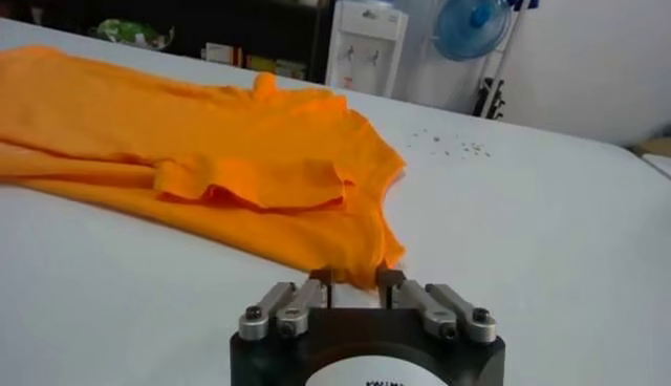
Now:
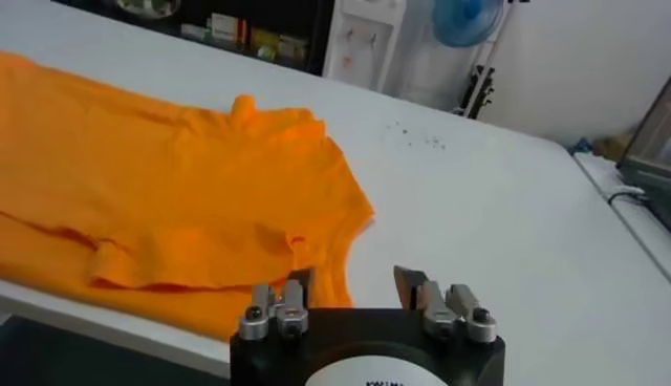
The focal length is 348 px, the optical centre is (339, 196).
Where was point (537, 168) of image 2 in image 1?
[606, 173]
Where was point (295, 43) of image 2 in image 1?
[292, 67]
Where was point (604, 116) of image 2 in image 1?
[624, 124]
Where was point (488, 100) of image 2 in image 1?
[499, 113]
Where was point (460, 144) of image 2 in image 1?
[505, 149]
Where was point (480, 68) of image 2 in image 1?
[489, 81]
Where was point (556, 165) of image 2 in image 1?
[626, 169]
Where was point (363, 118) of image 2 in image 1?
[382, 124]
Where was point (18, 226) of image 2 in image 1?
out of view
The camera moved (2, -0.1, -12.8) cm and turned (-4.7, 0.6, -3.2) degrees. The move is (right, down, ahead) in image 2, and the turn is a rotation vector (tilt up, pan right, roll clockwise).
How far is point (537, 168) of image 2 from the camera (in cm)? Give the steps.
Match in image 1: (606, 173)
Lens distortion: small
With the camera's turn undone = (606, 173) rotated by (4.7, -0.6, 3.2) degrees = (604, 159)
Shift in x = 604 - 537 = 67 px
Pixels from centre = 604 - 339 = 265 px
Depth = (focal length * move right - pixels from centre * move ahead) / shift = (348 * 2 - 265 * (-12.8)) / 67 = (696 - (-3392)) / 67 = 4088 / 67 = 61.0 cm
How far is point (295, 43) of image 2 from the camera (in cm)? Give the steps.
Match in image 1: (292, 67)
Lens distortion: small
With the camera's turn undone = (292, 67) rotated by (4.7, -0.6, 3.2) degrees = (295, 31)
Shift in y = 31 - 43 = -12 px
Pixels from centre = 31 - 196 = -165 px
Depth = (focal length * move down - pixels from centre * move ahead) / shift = (348 * (-0.1) - (-165) * (-12.8)) / (-12) = (-34.8 - 2112) / (-12) = -2146.8 / (-12) = 178.9 cm
